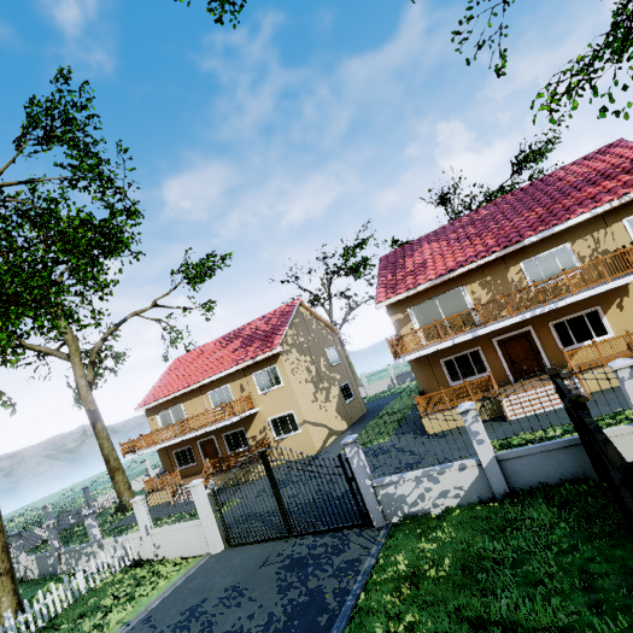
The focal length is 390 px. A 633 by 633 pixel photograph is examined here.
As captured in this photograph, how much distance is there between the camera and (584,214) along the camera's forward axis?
1672 cm

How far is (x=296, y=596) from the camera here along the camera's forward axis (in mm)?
8807

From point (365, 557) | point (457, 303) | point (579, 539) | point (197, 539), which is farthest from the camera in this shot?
point (457, 303)

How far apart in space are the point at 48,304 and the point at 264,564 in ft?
42.0

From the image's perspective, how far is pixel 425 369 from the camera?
66.3ft

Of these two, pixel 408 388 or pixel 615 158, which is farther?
pixel 408 388

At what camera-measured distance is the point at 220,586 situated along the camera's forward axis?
34.8ft

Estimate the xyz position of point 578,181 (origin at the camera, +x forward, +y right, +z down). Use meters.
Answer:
(19.07, 12.38, -6.36)

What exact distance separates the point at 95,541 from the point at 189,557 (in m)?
5.34

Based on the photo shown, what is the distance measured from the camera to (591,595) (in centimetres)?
576

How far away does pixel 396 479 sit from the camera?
35.0ft

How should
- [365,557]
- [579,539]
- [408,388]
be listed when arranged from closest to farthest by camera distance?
[579,539]
[365,557]
[408,388]

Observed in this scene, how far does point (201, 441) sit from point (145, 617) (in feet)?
54.3

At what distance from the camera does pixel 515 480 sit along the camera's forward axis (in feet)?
31.2

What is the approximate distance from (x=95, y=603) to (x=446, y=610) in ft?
39.1

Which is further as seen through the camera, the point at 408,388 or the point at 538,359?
the point at 408,388

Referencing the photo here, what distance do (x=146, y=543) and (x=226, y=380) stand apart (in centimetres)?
1182

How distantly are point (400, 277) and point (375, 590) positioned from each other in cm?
1566

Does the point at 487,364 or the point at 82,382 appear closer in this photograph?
the point at 487,364

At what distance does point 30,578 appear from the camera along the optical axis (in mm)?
18282

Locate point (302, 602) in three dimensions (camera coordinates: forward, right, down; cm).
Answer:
(849, -34, 639)

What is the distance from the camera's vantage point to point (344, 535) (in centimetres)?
1096

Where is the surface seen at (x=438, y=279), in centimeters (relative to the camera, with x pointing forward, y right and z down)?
(1916, 589, -177)
